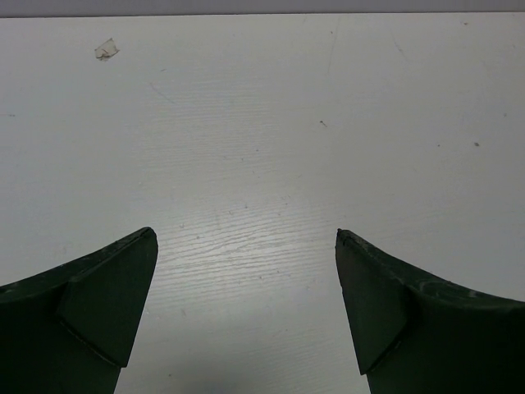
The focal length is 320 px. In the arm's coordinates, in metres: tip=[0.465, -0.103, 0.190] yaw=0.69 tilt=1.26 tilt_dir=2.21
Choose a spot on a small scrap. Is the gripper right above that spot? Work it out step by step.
Small scrap: pixel (106, 50)
Going straight down, the gripper lands at: (221, 282)
Gap right in the picture ≈ -0.146 m
Gap up in the picture ≈ 0.257 m
Picture right, in the arm's axes = (cos(yaw), sin(yaw)) = (cos(0.69), sin(0.69)) = (0.771, 0.637)
Picture up, in the arm's axes = (-sin(yaw), cos(yaw)) = (-0.637, 0.771)
Move = gap right × picture right + gap up × picture up = -0.146 × (0.771, 0.637) + 0.257 × (-0.637, 0.771) = (-0.276, 0.105) m
Goal = tip + move = (0.465, -0.103) + (-0.276, 0.105) = (0.189, 0.002) m
Distance to move = √((-0.276)² + 0.105²) = 0.295 m
Lined up (within 0.02 m)? 0.295 ≥ 0.02, so no
